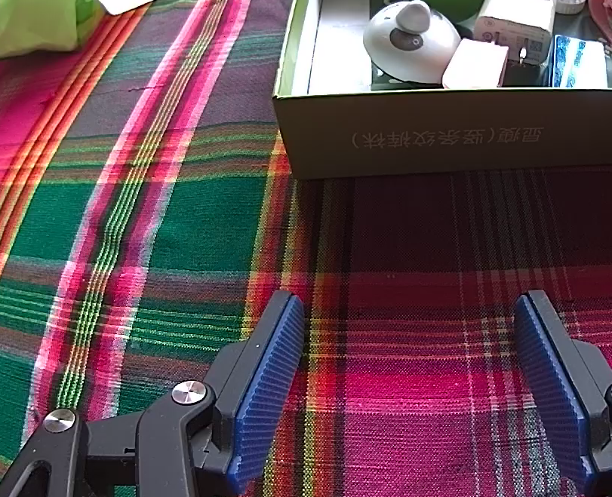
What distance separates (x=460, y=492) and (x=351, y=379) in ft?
0.134

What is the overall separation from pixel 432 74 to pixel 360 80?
0.030 metres

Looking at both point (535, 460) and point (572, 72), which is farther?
point (572, 72)

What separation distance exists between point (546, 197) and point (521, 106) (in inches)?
1.38

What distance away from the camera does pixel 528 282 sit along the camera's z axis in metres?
0.122

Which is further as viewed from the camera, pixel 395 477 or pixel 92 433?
pixel 395 477

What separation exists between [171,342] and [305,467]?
0.053 metres

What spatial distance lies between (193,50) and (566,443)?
0.734 ft

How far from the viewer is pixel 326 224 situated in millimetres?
146

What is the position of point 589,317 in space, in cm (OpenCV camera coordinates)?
(7.8, 2.2, 11.2)

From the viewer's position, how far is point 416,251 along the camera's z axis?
0.135 meters

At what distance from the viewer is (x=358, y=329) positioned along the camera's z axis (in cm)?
12.6

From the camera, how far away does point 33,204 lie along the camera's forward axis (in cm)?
17.9

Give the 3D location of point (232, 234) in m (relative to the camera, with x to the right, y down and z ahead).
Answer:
(-0.024, -0.004, 0.151)

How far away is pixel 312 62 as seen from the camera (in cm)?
18.7

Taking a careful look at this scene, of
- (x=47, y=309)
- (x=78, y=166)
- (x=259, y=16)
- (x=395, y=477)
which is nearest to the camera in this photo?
(x=395, y=477)

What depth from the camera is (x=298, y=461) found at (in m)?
0.110

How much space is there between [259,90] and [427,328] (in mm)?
121

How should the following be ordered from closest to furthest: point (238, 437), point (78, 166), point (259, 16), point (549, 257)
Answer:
point (238, 437) → point (549, 257) → point (78, 166) → point (259, 16)

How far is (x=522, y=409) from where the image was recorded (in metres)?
0.105

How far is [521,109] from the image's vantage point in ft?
0.386

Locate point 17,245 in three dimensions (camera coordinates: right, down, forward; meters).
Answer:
(-0.122, 0.003, 0.168)

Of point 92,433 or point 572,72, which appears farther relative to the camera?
point 572,72
